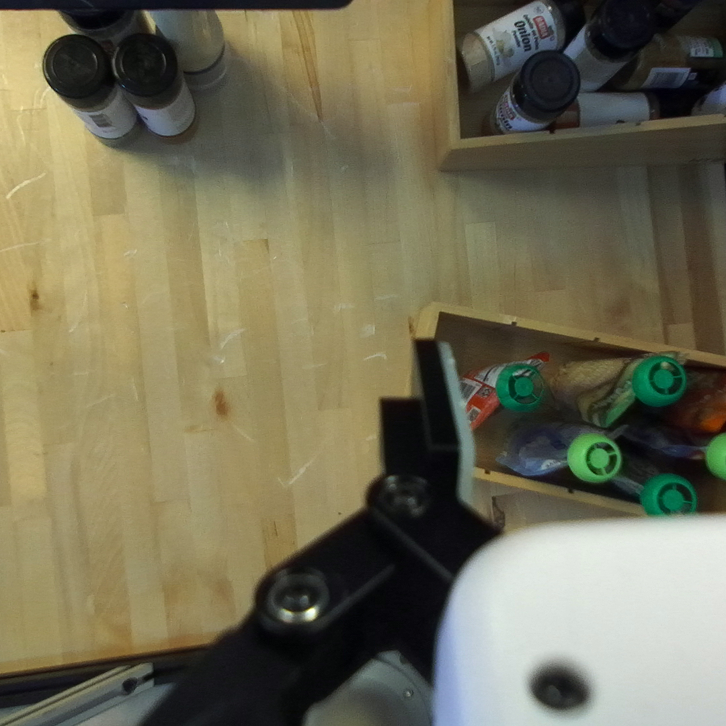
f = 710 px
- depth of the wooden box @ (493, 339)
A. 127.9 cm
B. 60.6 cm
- B
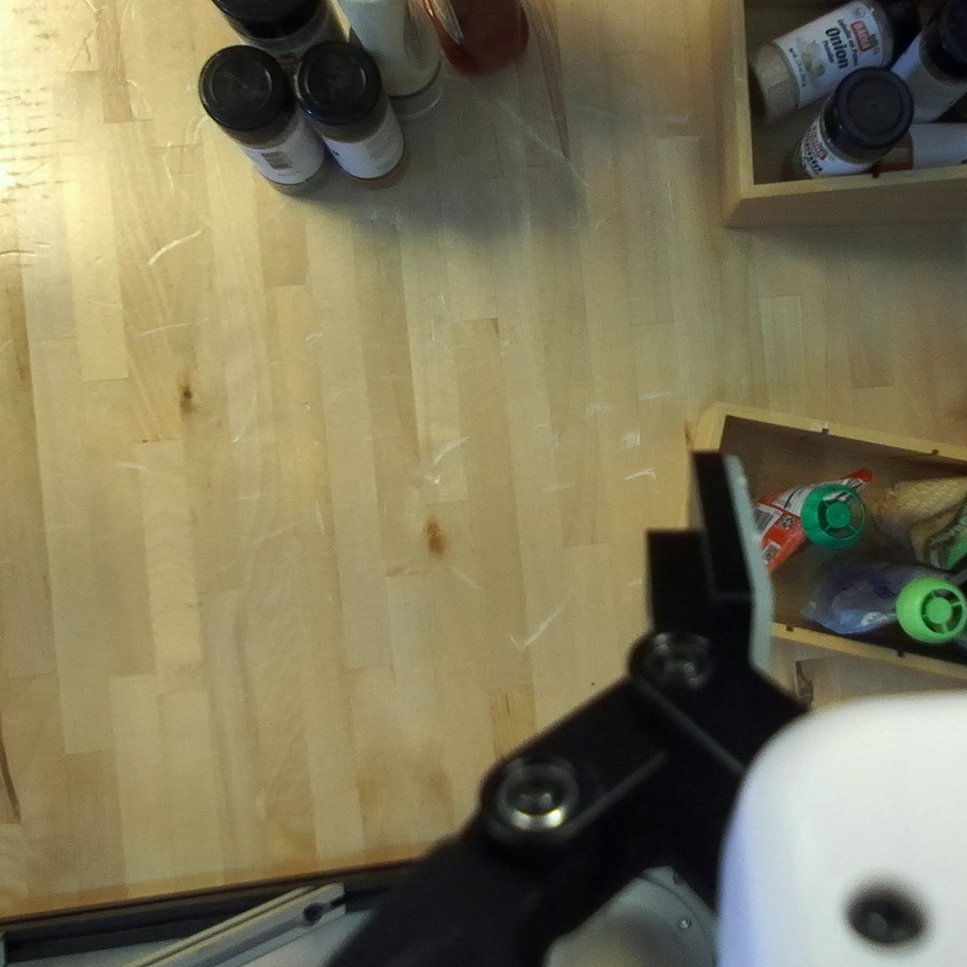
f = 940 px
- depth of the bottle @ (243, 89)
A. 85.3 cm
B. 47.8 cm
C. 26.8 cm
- B
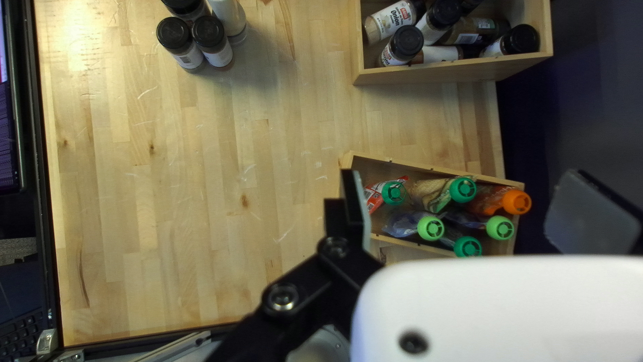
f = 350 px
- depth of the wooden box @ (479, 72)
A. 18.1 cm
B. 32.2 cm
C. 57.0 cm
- C
